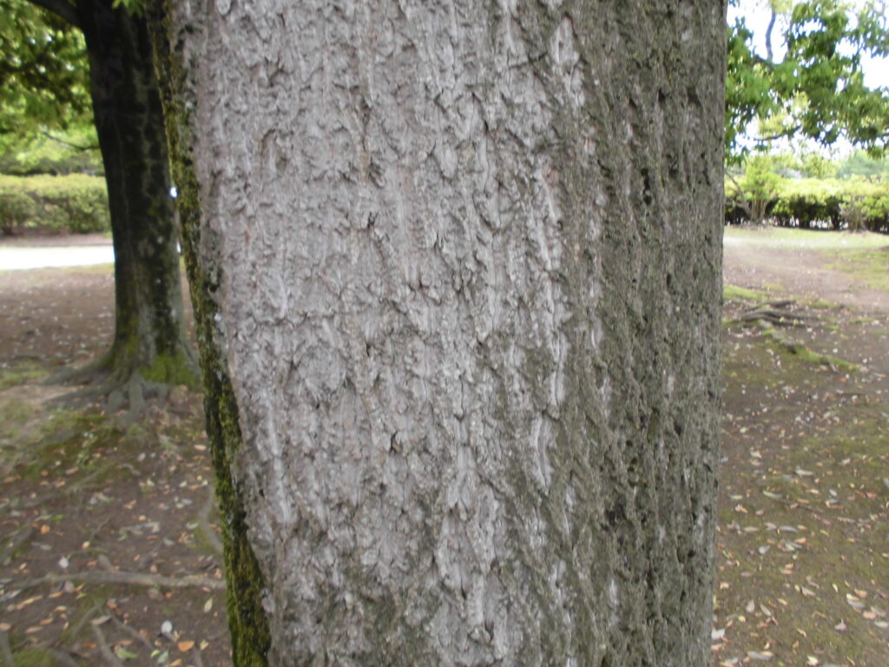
Operator: Looking at this photo, is the point at (174, 461) farther from the camera than the tree root on ground at (125, 579)?
A. No B. Yes
Robot: B.
Operator: Between the point at (487, 110) and the tree root on ground at (125, 579), how far is it?
A. 1.35 m B. 2.56 m
Robot: B.
Operator: I'm wondering how far the point at (174, 461) is from the point at (358, 32).
A. 1.45 m B. 6.59 m C. 3.09 m D. 0.68 m
Robot: C.
